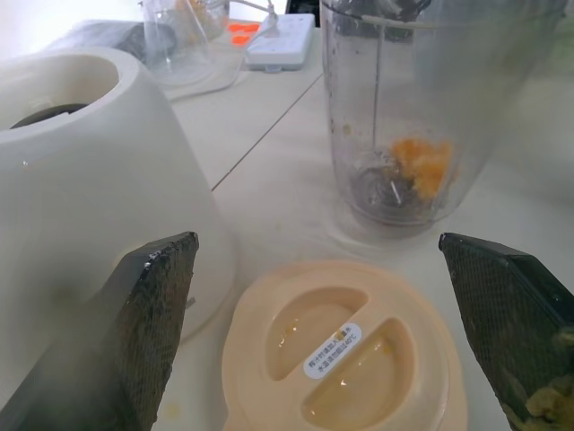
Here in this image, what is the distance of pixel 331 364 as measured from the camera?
18.4 cm

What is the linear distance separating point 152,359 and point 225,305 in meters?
0.18

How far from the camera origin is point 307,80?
49.7cm

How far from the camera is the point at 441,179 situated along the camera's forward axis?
232 mm

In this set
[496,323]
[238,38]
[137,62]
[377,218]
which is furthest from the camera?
[238,38]

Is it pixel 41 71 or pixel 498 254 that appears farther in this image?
pixel 41 71

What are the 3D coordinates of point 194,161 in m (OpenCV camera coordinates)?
(-0.055, -0.033, 0.212)

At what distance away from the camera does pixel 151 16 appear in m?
0.48

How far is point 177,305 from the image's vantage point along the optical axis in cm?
8.2

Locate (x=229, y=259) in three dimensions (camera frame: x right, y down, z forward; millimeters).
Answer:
(-40, 31, 251)

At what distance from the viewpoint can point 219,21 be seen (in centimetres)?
64.7

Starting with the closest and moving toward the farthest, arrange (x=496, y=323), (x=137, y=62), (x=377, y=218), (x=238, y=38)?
(x=496, y=323)
(x=137, y=62)
(x=377, y=218)
(x=238, y=38)

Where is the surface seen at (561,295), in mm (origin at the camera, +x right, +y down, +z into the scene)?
(49, 14, 62)

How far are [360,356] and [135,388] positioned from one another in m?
0.16

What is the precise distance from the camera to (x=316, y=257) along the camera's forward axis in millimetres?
270

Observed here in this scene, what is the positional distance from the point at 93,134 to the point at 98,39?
50.0 centimetres

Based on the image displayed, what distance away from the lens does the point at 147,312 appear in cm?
6.7

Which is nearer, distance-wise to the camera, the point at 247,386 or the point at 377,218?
the point at 247,386

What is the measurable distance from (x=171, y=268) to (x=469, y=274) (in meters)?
0.07

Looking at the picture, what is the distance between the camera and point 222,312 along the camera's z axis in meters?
0.24

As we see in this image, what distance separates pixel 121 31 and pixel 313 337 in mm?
567

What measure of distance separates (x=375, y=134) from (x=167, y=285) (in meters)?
0.17

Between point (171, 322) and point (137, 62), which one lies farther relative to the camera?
point (137, 62)
